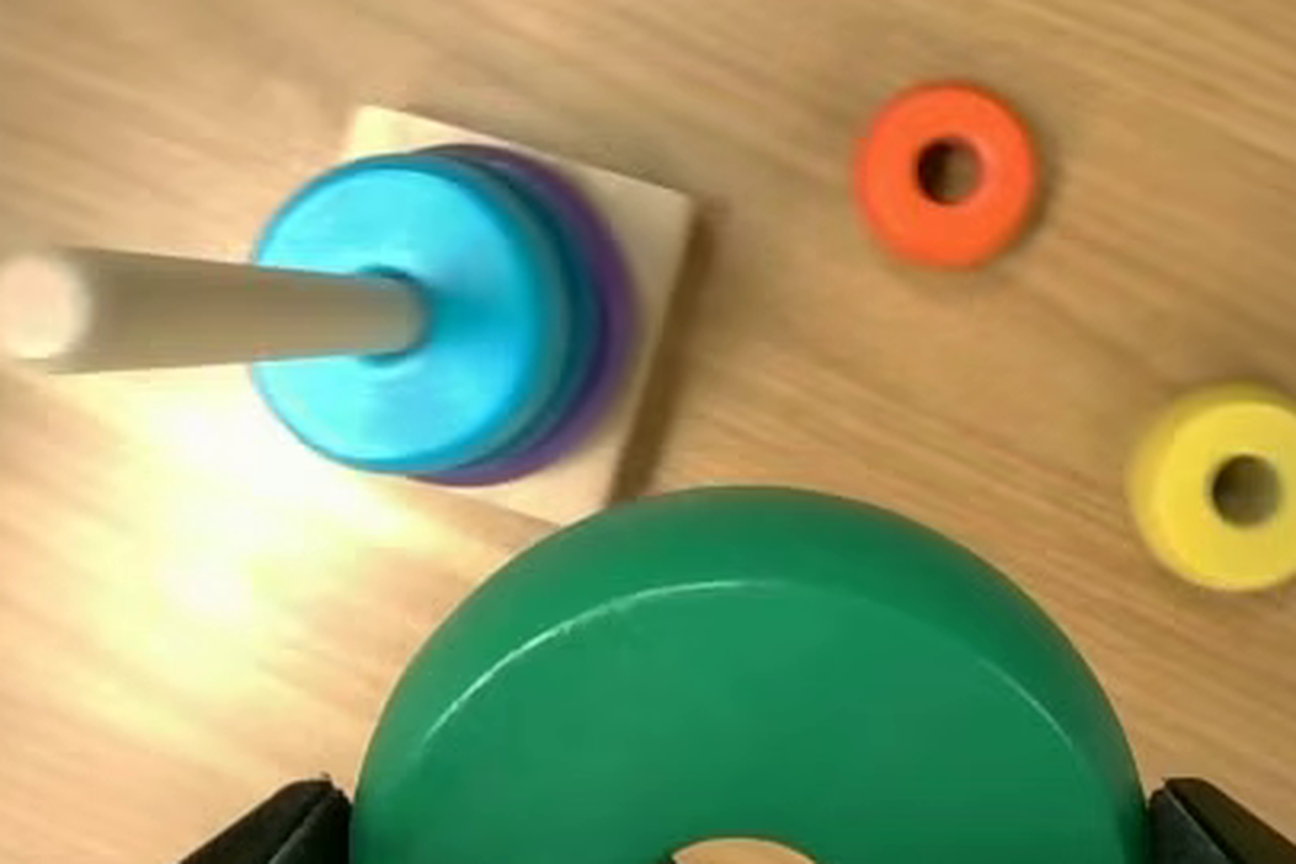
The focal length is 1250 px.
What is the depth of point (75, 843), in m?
0.33
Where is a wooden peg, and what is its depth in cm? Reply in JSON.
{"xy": [222, 308], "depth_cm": 15.9}
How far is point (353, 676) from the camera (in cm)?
32.3
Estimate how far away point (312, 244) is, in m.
0.23
